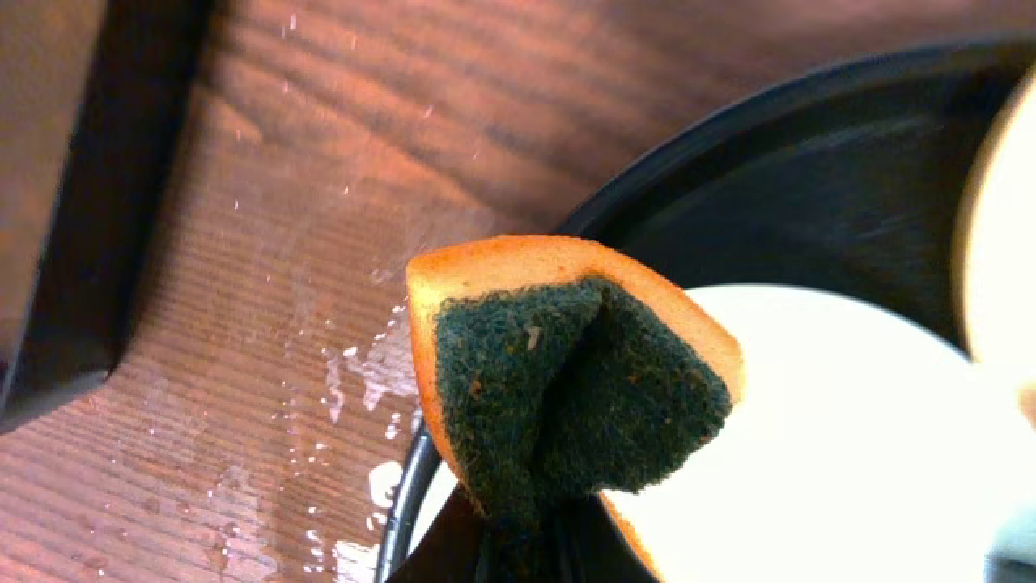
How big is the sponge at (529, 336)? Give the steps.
Physical size ~ 4.6 cm
Opposite edges: (460, 246), (644, 487)
Size in the image = sqrt((644 - 460)**2 + (487 - 246)**2) = 303 px
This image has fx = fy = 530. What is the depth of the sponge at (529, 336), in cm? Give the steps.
Depth = focal length * physical size / size in the image = 530 * 4.6 / 303 = 8.0 cm
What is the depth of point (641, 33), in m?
0.165
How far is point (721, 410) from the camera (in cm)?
7.2
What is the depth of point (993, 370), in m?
0.149
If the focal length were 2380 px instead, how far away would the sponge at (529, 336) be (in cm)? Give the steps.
Depth = focal length * physical size / size in the image = 2380 * 4.6 / 303 = 36.1 cm
